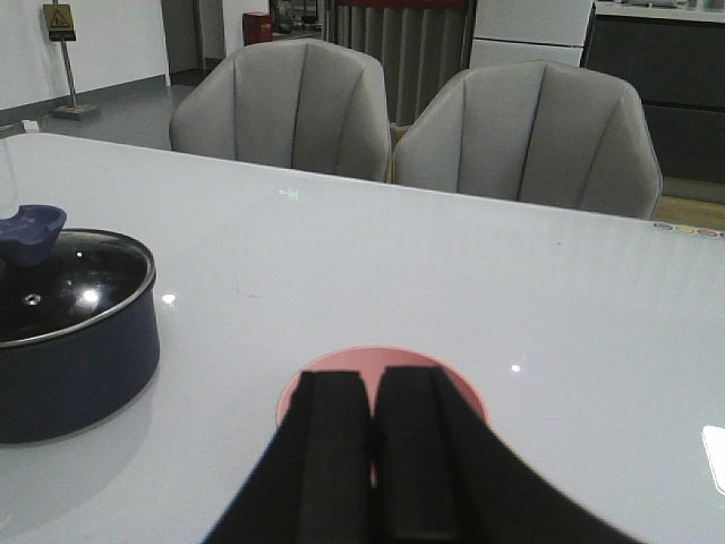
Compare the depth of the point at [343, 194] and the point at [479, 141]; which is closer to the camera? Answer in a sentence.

Weighing the point at [343, 194] against the point at [479, 141] for camera distance, the nearer is the point at [343, 194].

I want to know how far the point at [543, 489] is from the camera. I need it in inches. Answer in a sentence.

From the viewpoint of this photo, the point at [543, 489] is 3.0 in away.

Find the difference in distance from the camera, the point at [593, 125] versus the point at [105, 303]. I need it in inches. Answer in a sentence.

Subtracting the depth of the point at [105, 303] from that of the point at [593, 125] gives 25.4 in.

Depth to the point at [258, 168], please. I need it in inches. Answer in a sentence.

Relative to the camera, the point at [258, 168] sits at a depth of 37.6 in.

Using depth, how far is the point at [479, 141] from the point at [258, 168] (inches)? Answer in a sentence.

The straight-line distance between the point at [479, 141] and the point at [258, 168] is 17.9 in.

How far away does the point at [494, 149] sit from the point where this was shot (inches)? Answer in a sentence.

The point at [494, 149] lies at roughly 44.4 in from the camera.

